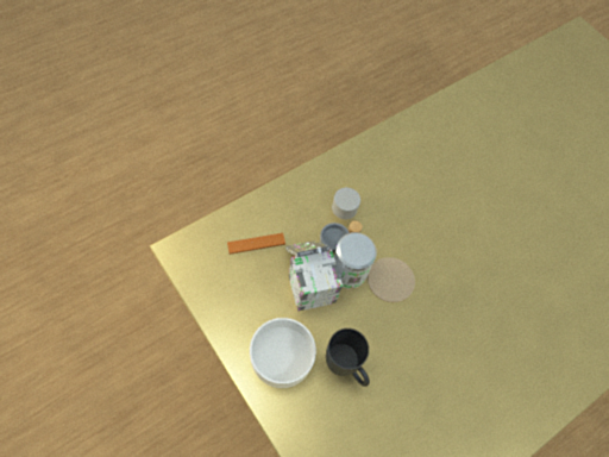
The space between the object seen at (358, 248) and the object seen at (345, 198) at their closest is 0.083 meters.
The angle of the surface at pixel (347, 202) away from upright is 89°.
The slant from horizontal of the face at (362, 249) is 0°.
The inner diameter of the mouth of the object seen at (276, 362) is 0.113 meters.
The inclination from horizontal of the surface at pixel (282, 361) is 0°.
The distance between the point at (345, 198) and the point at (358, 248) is 0.162 meters.
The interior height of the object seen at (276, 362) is 0.045 meters.
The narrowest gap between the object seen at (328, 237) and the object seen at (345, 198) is 0.023 meters.
